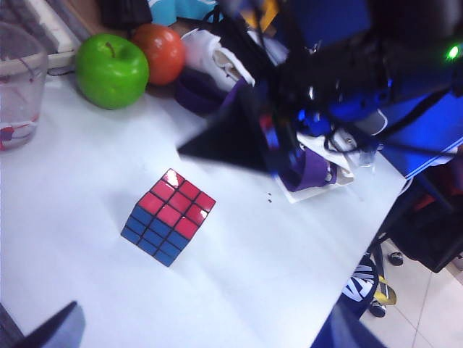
Hand placement for shoving the green apple toward the gripper: left or right side of it, from the camera's view? left
If you had to point to where the green apple isn't, would you point right or left of centre? right
